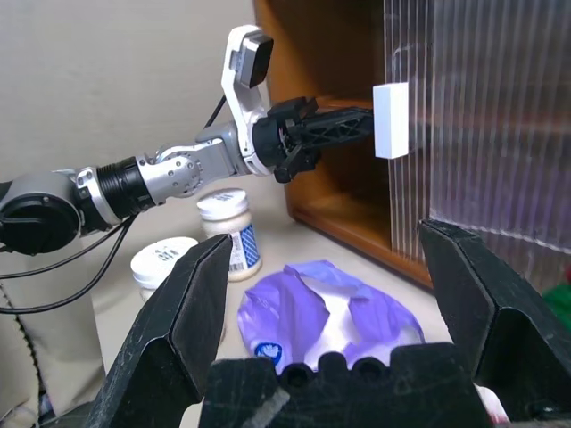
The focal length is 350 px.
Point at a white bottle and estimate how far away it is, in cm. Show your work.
Position in the image: (225, 213)
Opposite edges: (219, 191), (241, 279)
Size in the image = sqrt((241 - 219)^2 + (279 - 191)^2) = 91 px
Actual size ≈ 9.3 cm
Depth = focal length * actual size / size in the image = 350 * 9.3 / 91 = 35.8 cm
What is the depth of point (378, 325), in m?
0.195
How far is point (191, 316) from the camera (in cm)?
7.5
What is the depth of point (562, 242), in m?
0.206
